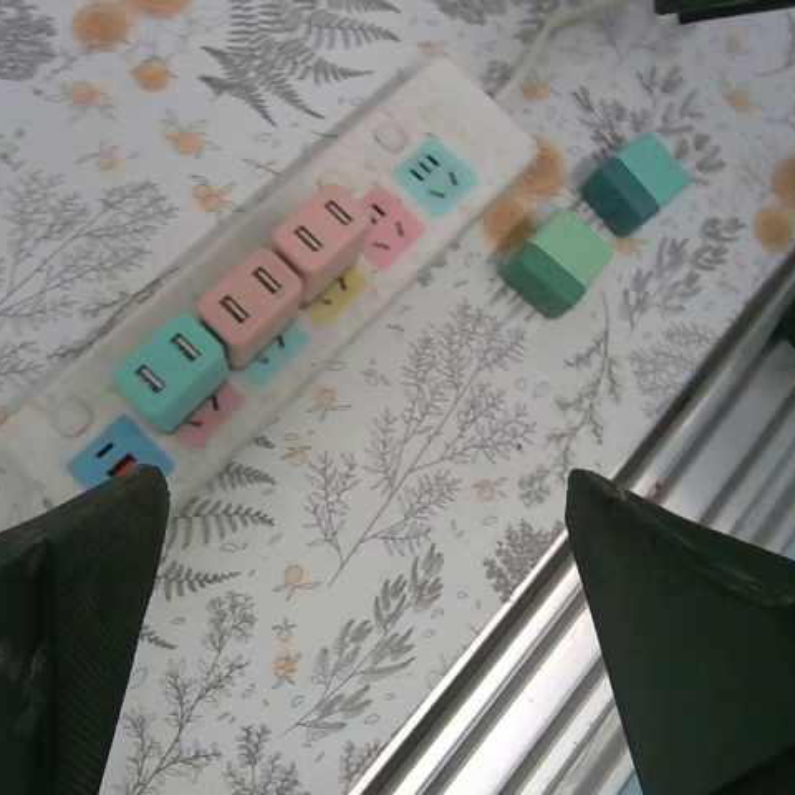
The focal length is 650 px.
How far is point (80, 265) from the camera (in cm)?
32.7
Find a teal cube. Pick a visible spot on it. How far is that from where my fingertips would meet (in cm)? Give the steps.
Where the fingertips would meet: at (363, 480), depth: about 14.9 cm
Teal cube: at (178, 368), depth: about 24.9 cm
Ahead = object depth - fingertip depth = 24.9 - 14.9 = 10.0 cm
Right of the fingertips: about -7.0 cm
Down from the fingertips: about -3.0 cm
Distance = sqrt(ahead^2 + right^2 + down^2) = sqrt(10.0^2 + (-7.0)^2 + (-3.0)^2) = 12.6 cm
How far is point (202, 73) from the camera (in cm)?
35.8
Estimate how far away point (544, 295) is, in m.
0.350
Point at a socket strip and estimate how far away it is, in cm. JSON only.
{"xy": [63, 421], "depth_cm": 28.2}
